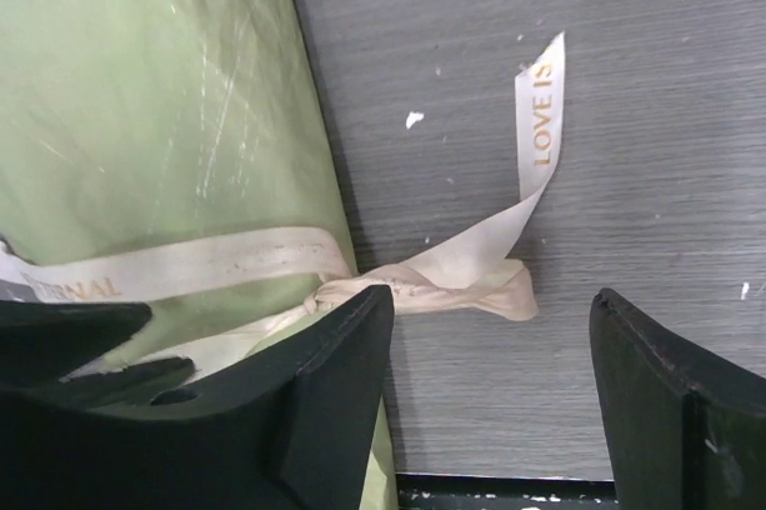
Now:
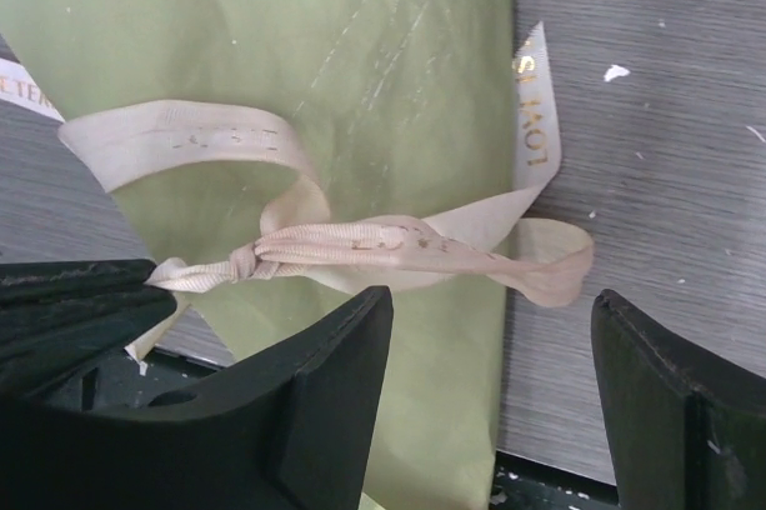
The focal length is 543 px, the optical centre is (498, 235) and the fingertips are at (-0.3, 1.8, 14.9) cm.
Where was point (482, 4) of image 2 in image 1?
[280, 92]
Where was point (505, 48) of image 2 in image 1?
[313, 121]
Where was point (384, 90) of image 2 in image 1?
[211, 179]
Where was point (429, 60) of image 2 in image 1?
[241, 147]
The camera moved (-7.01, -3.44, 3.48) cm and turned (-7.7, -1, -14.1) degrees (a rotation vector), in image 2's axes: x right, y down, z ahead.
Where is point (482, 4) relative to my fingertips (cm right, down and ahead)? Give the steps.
Same point in image 1: (280, 92)
Lens distortion: small
Without the rotation = (280, 92) rotated by (7.7, 1, 14.1) degrees = (332, -39)
Parallax in x = 332 - 482 = -150 px
Pixels from centre = 332 - 498 = -166 px
Depth = (focal length × move right - pixels from centre × move ahead) / parallax = (543 × (-7.01) - (-166) × 3.48) / (-150) = (-3806.43 - (-577.68)) / (-150) = -3228.75 / (-150) = 21.5 cm
Right of the camera = (x - centre x) × depth / focal length = (482 - 498) × 21.5 / 543 = -0.6 cm
Down from the camera = (y - centre y) × depth / focal length = (4 - 235) × 21.5 / 543 = -9.1 cm
From the fingertips = (right, down, depth) - fingertips = (-0.6, -9.1, 21.5) - (-0.3, 1.8, 14.9) = (-0.3, -10.9, 6.6) cm
Between the fingers? no
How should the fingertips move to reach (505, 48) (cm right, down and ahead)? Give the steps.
Same point in image 1: (313, 121)
Lens distortion: small
Without the rotation = (313, 121) rotated by (7.7, 1, 14.1) degrees = (359, 1)
Parallax in x = 359 - 505 = -146 px
Pixels from centre = 359 - 498 = -139 px
Depth = (focal length × move right - pixels from centre × move ahead) / parallax = (543 × (-7.01) - (-139) × 3.48) / (-146) = (-3806.43 - (-483.72)) / (-146) = -3322.71 / (-146) = 22.8 cm
Right of the camera = (x - centre x) × depth / focal length = (505 - 498) × 22.8 / 543 = 0.3 cm
Down from the camera = (y - centre y) × depth / focal length = (48 - 235) × 22.8 / 543 = -7.9 cm
From the fingertips = (right, down, depth) - fingertips = (0.3, -7.9, 22.8) - (-0.3, 1.8, 14.9) = (0.6, -9.7, 7.9) cm
Between the fingers? no
